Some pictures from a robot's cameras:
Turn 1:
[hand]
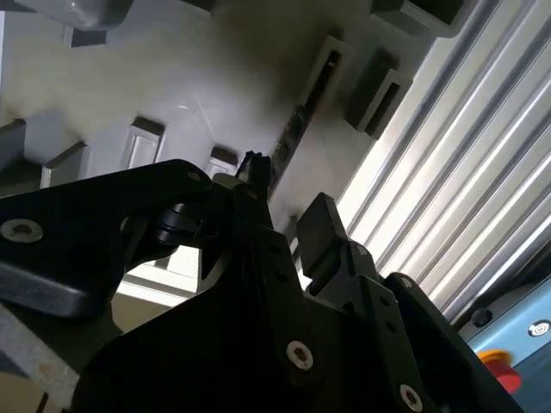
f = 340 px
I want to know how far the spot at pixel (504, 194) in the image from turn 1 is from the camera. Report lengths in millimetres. 245 mm
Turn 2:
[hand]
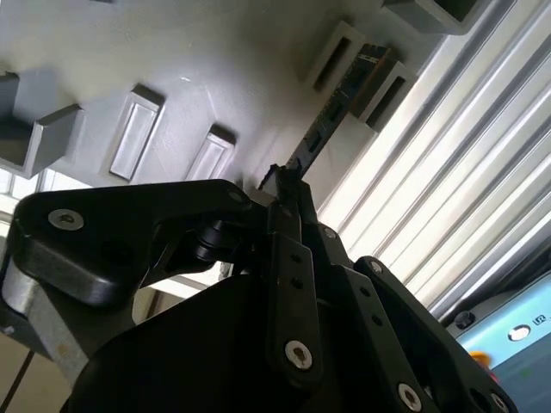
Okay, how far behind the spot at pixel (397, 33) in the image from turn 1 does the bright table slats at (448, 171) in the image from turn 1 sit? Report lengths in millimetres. 51 mm
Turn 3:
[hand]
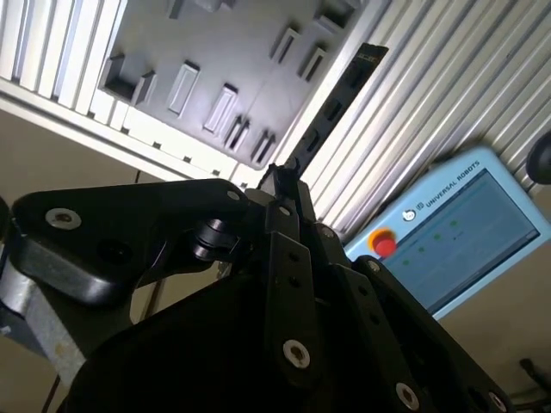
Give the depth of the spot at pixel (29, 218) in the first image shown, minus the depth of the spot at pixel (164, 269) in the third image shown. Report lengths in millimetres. -27 mm
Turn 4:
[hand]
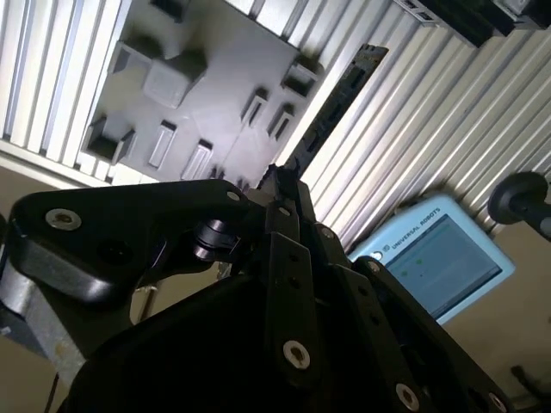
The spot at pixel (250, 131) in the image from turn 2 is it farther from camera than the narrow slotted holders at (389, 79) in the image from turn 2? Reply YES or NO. YES
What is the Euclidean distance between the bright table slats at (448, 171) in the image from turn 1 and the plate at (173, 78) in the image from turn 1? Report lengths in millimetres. 187 mm
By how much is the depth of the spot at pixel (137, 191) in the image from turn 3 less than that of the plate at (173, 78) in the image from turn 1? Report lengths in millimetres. 96 mm
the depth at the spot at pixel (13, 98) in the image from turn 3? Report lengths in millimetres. 380 mm
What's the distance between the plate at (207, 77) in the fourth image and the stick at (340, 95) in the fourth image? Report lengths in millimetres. 260 mm
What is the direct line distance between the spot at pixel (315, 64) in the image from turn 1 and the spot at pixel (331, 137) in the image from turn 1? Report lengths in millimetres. 50 mm
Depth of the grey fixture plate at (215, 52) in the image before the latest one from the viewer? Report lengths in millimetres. 359 mm
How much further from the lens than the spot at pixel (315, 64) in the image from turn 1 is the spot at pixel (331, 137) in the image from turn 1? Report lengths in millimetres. 39 mm
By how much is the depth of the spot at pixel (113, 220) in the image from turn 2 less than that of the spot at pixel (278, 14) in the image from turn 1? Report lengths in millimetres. 97 mm
